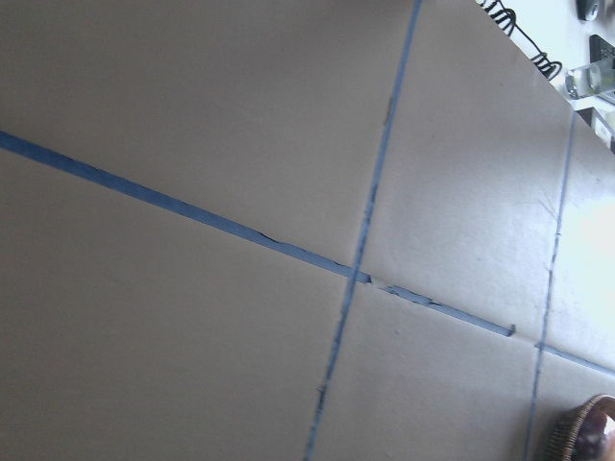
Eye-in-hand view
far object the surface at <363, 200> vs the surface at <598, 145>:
The surface at <598, 145>.
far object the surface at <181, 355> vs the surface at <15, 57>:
The surface at <181, 355>.
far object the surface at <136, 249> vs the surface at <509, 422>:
The surface at <509, 422>.
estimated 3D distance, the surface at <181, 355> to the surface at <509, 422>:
17.7 in.
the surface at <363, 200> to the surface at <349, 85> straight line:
4.4 in.
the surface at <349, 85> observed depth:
17.0 in.
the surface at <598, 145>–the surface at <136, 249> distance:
30.9 in.
